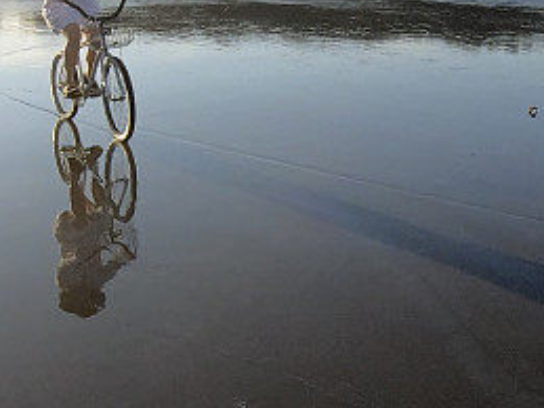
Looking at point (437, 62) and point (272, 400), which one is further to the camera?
point (437, 62)

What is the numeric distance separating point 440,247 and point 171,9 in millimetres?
20384

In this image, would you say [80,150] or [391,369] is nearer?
[391,369]

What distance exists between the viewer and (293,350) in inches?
220

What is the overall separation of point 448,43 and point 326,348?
1551cm

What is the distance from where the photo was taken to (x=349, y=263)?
6.98 meters

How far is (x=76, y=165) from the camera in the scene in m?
9.79

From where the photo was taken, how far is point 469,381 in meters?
5.18

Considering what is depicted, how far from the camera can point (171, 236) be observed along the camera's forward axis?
7630 mm

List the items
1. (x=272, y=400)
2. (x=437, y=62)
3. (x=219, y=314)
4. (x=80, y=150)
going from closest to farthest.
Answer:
(x=272, y=400) < (x=219, y=314) < (x=80, y=150) < (x=437, y=62)

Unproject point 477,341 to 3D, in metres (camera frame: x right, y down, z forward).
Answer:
(1.41, 0.94, 5.67)

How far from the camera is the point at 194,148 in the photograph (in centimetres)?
1048

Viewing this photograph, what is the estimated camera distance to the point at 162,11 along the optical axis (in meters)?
25.5

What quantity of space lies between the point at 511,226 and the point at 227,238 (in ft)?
8.73

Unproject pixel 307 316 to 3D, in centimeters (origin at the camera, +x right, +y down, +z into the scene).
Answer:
(27, 82, 609)

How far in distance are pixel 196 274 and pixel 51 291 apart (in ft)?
3.63

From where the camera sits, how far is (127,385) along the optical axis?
5.20m

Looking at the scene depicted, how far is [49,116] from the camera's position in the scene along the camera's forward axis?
1210 centimetres

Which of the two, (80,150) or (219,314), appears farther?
(80,150)

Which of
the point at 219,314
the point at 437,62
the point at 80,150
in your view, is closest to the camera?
the point at 219,314

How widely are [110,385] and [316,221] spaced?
3.23m

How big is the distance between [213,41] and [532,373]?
1486 cm

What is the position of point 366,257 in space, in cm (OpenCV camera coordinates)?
(81, 46, 710)
